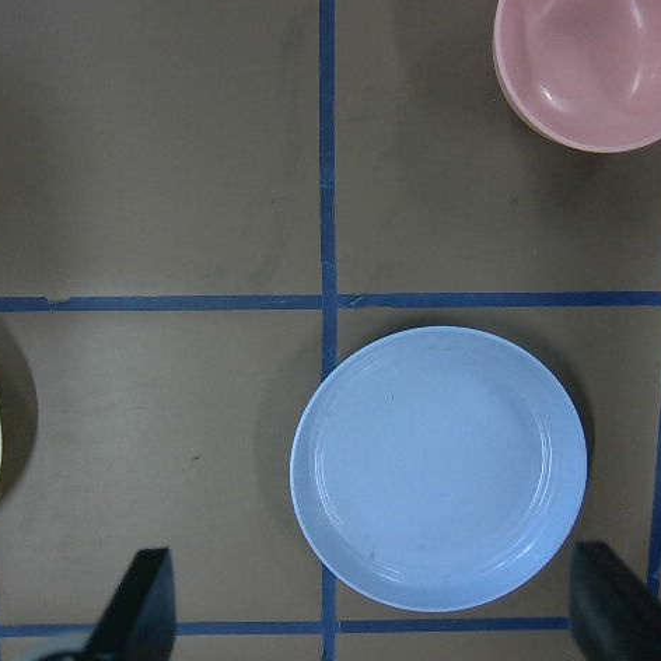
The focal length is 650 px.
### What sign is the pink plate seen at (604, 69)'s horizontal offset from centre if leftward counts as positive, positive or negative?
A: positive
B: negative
B

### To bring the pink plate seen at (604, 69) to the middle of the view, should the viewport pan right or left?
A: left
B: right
B

